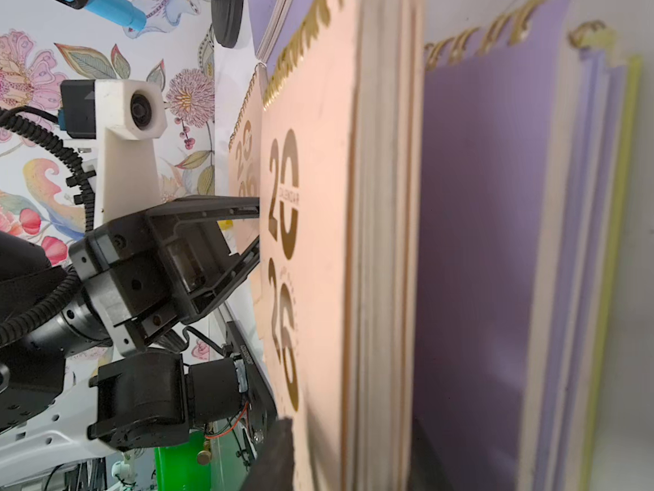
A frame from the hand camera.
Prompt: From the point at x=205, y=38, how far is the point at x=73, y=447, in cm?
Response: I'd say 58.0 cm.

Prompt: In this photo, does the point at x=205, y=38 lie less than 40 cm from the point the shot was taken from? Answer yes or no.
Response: no

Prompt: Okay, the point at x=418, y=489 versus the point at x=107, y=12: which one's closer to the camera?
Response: the point at x=418, y=489

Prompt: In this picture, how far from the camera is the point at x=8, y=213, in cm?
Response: Somewhere near 59.7 cm.

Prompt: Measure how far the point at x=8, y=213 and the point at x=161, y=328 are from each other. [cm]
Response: Close to 55.4 cm.

